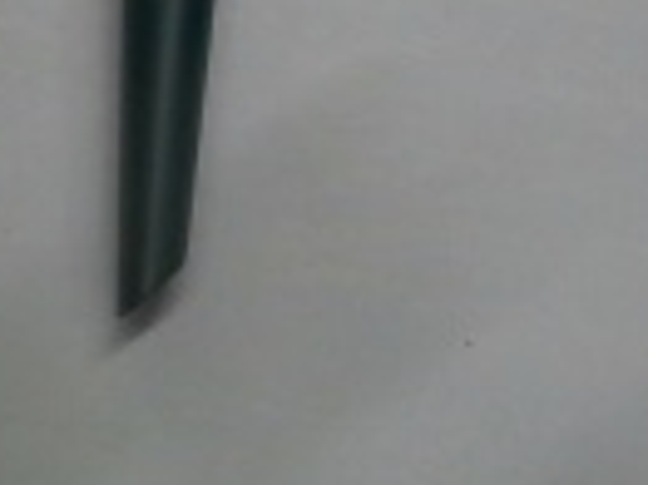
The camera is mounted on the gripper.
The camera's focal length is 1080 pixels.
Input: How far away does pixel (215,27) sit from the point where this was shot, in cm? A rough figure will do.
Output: Pixel (215,27) sits about 16 cm away.
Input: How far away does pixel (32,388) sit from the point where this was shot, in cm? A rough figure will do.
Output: Pixel (32,388) sits about 14 cm away.
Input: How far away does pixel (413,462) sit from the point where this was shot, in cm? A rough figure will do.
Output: Pixel (413,462) sits about 15 cm away.
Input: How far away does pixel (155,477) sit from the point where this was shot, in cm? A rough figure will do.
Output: Pixel (155,477) sits about 14 cm away.
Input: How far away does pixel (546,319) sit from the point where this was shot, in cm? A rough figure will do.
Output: Pixel (546,319) sits about 16 cm away.
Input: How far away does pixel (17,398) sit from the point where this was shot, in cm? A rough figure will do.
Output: Pixel (17,398) sits about 14 cm away.
